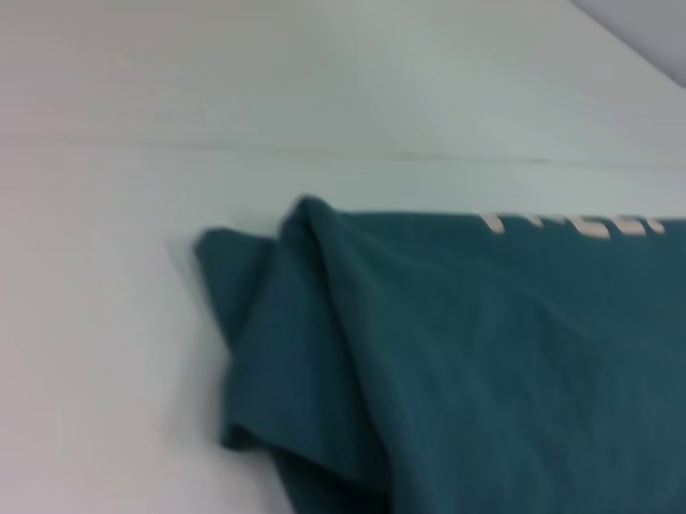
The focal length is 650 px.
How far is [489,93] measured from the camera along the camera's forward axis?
63.4 centimetres

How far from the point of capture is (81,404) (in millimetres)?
247

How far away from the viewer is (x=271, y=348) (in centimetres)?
27.9

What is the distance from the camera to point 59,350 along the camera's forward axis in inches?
10.23

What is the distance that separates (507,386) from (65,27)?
36.5 cm

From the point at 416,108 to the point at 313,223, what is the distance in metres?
0.252

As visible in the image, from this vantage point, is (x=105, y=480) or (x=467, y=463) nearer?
(x=105, y=480)

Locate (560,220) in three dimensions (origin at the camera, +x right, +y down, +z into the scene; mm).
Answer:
(163, -30, 480)

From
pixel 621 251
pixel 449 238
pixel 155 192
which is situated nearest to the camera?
pixel 155 192

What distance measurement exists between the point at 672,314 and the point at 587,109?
33.4 cm

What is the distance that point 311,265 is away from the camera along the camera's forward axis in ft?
1.059

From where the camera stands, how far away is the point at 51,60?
1.338ft

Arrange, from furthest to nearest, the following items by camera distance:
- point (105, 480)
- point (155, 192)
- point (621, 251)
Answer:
point (621, 251)
point (155, 192)
point (105, 480)

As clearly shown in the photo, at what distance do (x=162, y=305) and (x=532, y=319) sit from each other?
206 millimetres

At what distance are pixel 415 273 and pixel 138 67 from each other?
0.765ft

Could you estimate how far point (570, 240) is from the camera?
459 millimetres

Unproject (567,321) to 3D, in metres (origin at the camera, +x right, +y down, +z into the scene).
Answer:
(0.136, 0.036, 0.386)

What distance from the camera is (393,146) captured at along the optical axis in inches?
19.03

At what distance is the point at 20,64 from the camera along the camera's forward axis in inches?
15.45

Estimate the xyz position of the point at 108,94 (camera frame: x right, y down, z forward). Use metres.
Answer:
(-0.139, -0.102, 0.402)

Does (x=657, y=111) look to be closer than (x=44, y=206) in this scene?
No

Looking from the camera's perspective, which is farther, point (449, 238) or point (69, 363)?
point (449, 238)

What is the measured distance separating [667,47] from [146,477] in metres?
0.979
